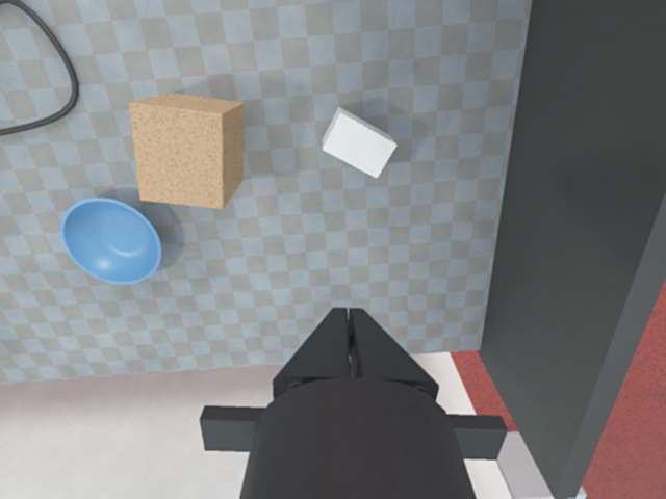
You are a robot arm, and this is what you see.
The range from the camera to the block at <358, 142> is 31.9cm.
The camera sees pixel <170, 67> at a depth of 33.1cm.
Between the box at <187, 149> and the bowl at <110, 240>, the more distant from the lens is the bowl.
